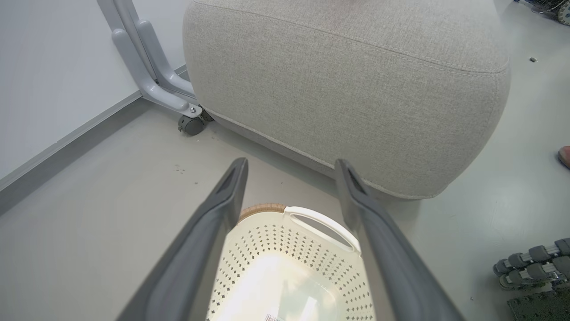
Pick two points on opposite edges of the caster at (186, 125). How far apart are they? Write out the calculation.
Actual size ≈ 6.3 cm
Edges: (178, 124), (203, 127)
Size in pixels = √((203 - 178)² + (127 - 124)²) = 25 px
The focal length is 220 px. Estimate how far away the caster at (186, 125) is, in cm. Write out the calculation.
Distance = focal length · actual size / size in pixels = 220 · 6.3 / 25 = 55.4 cm
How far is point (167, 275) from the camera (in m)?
0.06
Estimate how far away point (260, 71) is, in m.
0.35
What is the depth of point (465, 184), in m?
0.52
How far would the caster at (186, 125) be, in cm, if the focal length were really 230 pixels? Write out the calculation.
Distance = focal length · actual size / size in pixels = 230 · 6.3 / 25 = 58.0 cm
